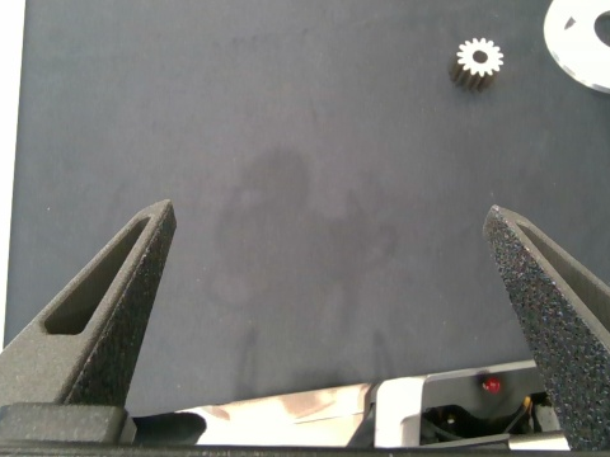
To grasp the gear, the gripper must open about 4.1 cm.
